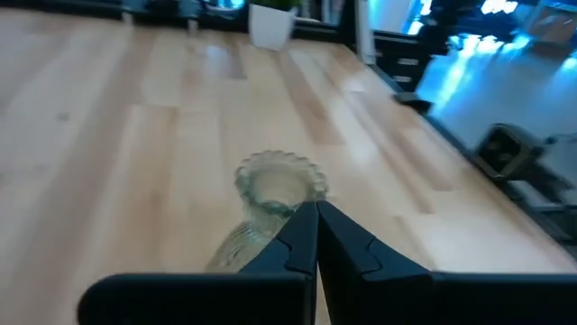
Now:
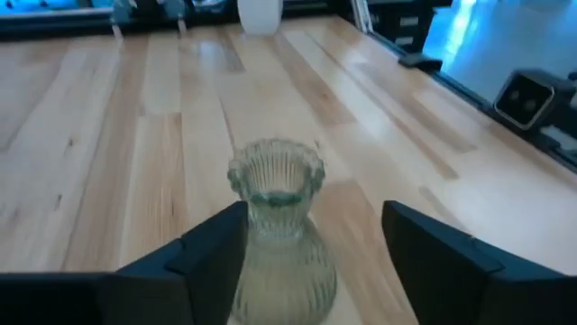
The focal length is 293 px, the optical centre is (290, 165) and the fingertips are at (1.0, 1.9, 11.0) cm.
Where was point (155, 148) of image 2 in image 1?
[147, 138]
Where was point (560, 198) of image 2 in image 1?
[519, 246]
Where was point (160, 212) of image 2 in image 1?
[143, 201]
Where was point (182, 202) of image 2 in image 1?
[165, 195]
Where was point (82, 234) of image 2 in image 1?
[62, 208]
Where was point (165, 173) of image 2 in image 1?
[153, 164]
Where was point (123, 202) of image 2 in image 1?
[108, 185]
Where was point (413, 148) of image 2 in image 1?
[394, 178]
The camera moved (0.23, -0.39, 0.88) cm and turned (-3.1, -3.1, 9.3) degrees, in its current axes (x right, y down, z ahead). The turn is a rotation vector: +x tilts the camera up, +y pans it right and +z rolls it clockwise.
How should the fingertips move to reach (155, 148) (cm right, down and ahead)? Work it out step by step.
Match in image 1: (147, 138)
Lens distortion: small
With the camera's turn undone = (147, 138) rotated by (3.1, 3.1, -9.3) degrees = (162, 145)
Disparity in x = 162 − 155 = 7 px, too small to triangulate
Depth ≈ 28.1 cm
Right of the camera = (x − centre x) × depth ÷ focal length = (155 − 290) × 28.1 ÷ 293 = -12.9 cm
Down from the camera = (y − centre y) × depth ÷ focal length = (148 − 165) × 28.1 ÷ 293 = -1.6 cm
Offset = (right, down, depth) − fingertips = (-12.9, -1.6, 28.1) − (1.0, 1.9, 11.0) = (-13.9, -3.5, 17.1) cm
Between the fingers? no
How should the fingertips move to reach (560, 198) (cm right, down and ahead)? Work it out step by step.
Match in image 1: (519, 246)
Lens distortion: small
With the camera's turn undone = (519, 246) rotated by (3.1, 3.1, -9.3) degrees = (552, 192)
Disparity in x = 552 − 560 = -8 px, too small to triangulate
Depth ≈ 23.8 cm
Right of the camera ≈ 22.2 cm
Down from the camera ≈ 2.7 cm
Offset = (right, down, depth) − fingertips = (22.2, 2.7, 23.8) − (1.0, 1.9, 11.0) = (21.2, 0.8, 12.8) cm
Between the fingers? no
